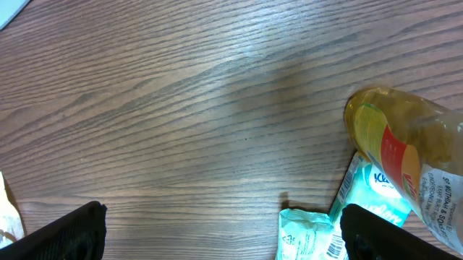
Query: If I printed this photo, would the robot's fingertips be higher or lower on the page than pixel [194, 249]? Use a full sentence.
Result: The robot's fingertips are higher in the photo.
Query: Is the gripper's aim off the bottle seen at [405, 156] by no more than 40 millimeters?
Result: no
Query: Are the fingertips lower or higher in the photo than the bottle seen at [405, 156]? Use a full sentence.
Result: In the photo, the fingertips appear lower than the bottle seen at [405, 156].
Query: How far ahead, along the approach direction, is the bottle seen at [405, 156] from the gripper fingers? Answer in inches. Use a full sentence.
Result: Depth-wise, along the approach, the bottle seen at [405, 156] lies in front of the fingers by 1.1 inches.
